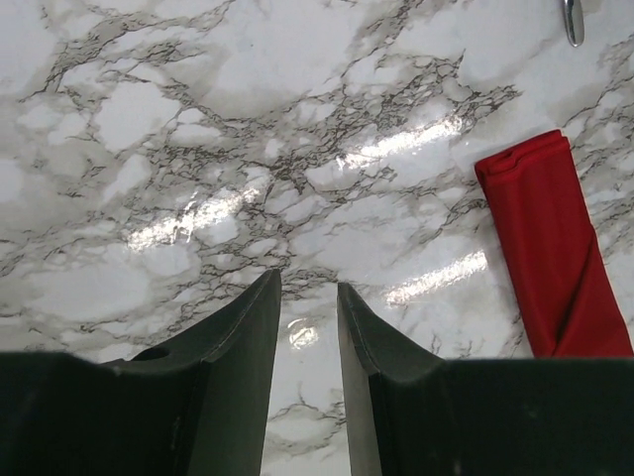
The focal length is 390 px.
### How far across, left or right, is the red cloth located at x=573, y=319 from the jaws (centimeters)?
20.8cm right

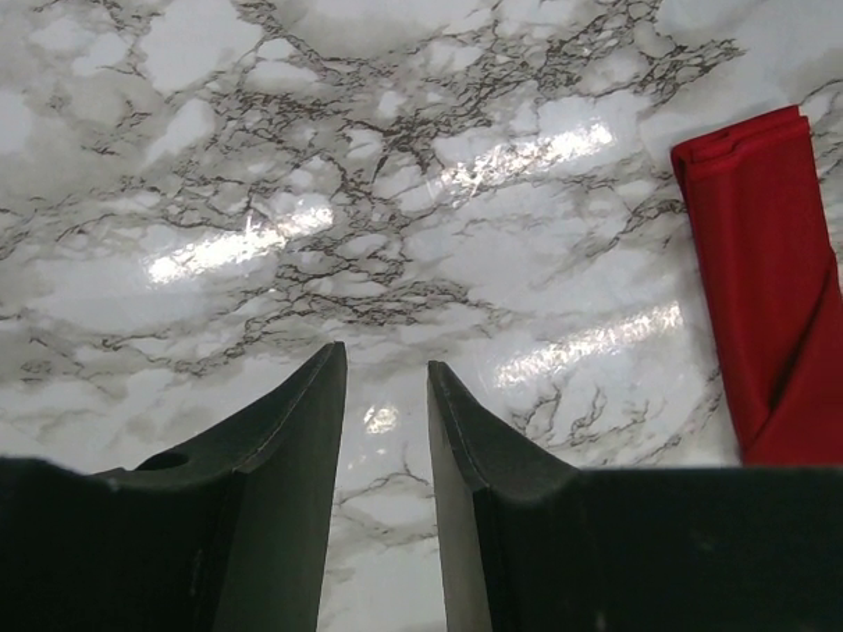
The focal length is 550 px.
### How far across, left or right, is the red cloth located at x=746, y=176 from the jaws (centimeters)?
18.9cm right

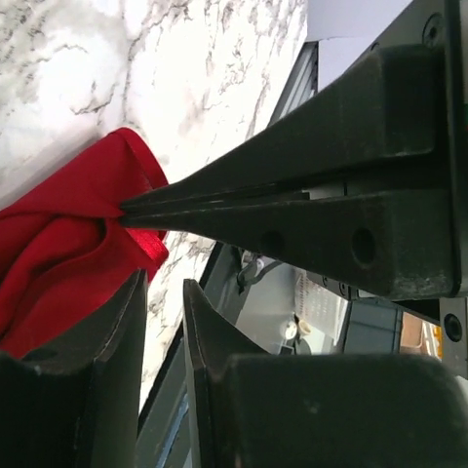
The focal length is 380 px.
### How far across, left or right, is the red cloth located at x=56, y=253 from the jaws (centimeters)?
4.3cm left

